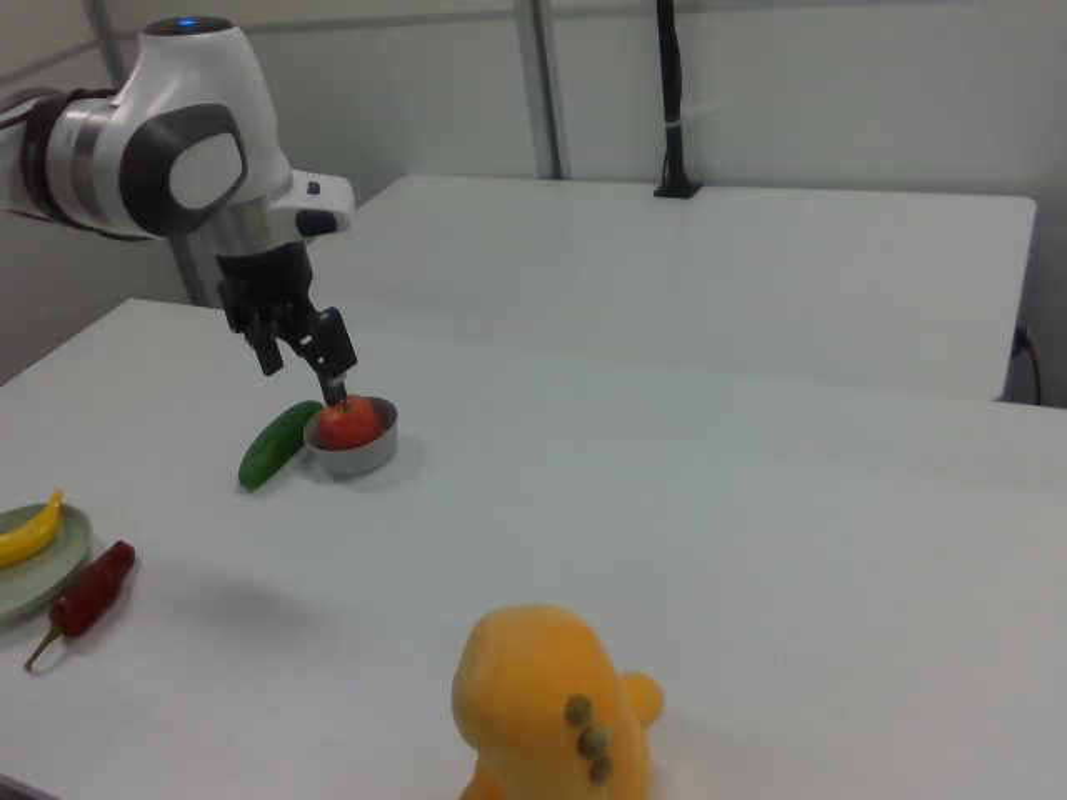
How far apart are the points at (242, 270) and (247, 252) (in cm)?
2.4
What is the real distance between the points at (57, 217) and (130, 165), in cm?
10.7
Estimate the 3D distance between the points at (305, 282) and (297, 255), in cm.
2.7
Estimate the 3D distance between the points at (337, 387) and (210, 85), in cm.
29.4
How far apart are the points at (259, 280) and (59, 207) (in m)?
0.168
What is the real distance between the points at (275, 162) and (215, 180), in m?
0.086
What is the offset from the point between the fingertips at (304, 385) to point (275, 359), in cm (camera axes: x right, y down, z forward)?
-3.2, -2.7, 1.9
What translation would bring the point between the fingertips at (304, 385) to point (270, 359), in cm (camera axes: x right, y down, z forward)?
-3.6, -2.6, 1.4
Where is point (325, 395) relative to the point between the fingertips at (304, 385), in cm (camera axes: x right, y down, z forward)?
2.9, 1.0, -4.0
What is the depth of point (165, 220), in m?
0.726
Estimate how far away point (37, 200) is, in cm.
74.9
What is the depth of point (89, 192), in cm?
71.7
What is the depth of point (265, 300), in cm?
87.3
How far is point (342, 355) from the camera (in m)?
0.913
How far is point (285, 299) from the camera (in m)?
0.878
